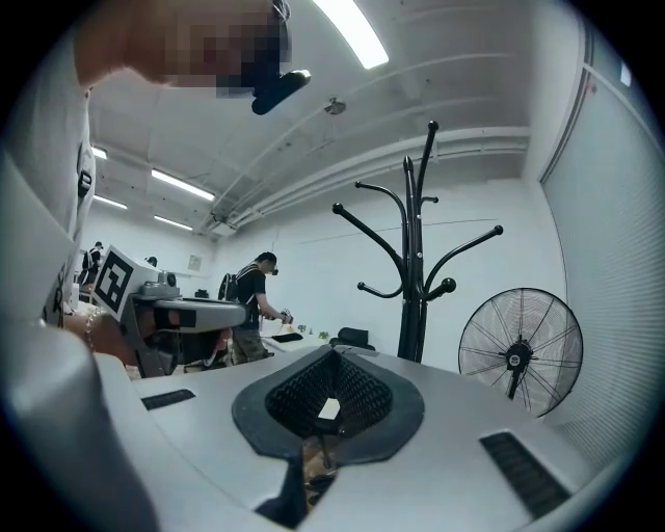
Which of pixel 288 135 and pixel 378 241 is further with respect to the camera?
pixel 288 135

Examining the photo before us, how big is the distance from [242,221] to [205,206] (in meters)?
1.86

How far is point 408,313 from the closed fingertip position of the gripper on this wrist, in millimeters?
254

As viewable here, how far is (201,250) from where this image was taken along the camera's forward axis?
4.77 m

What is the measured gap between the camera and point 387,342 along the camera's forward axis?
56.74 inches

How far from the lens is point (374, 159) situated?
55.91 inches

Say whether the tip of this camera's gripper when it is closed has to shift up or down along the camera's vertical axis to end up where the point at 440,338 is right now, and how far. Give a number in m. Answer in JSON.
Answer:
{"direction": "down", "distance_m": 0.584}

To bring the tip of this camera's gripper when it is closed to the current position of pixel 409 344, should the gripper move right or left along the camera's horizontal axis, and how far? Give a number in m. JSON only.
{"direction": "right", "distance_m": 0.165}

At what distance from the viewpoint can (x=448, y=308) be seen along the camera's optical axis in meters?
1.19

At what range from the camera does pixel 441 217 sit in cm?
138.5

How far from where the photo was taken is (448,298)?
3.968 ft

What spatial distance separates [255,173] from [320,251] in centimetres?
221.3

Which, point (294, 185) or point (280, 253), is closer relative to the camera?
point (294, 185)

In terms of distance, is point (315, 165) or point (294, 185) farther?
point (315, 165)

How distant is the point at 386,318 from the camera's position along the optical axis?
4.945ft

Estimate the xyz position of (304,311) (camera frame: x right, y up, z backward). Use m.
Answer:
(-0.396, -0.621, -2.130)

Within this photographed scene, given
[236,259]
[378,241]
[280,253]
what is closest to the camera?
[378,241]

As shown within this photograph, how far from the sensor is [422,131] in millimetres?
1399

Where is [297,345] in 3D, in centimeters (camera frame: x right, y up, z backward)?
(-39.7, -88.0, -162.4)

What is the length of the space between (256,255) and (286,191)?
1.80m

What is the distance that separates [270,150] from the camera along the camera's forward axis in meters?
2.23

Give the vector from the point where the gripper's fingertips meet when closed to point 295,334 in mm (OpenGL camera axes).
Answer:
(-486, -828, -1826)

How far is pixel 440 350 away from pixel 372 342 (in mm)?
666

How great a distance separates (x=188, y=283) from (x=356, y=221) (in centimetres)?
675.6

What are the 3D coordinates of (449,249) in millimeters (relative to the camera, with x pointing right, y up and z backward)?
(1111, 165, -1290)

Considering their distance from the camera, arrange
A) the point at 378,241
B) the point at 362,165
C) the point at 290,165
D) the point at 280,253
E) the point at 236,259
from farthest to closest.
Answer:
the point at 236,259
the point at 280,253
the point at 290,165
the point at 362,165
the point at 378,241

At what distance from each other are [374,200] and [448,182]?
2.973ft
